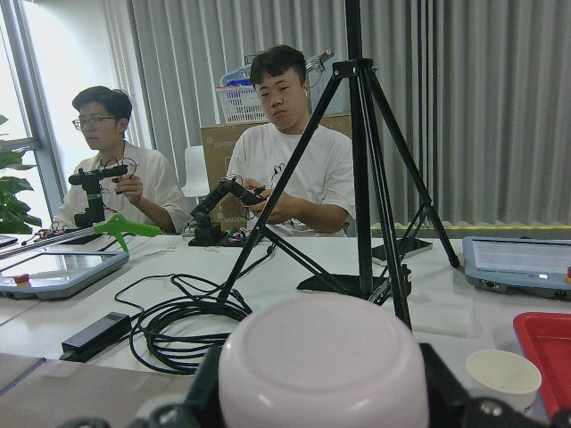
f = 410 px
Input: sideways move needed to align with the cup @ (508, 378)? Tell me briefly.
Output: Estimate: 21.5 centimeters right.
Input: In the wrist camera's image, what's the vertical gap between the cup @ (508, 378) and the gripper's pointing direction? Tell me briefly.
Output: Should be 14.0 centimeters down.
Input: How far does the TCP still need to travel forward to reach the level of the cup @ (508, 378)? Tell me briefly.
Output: Estimated 25.1 centimeters.
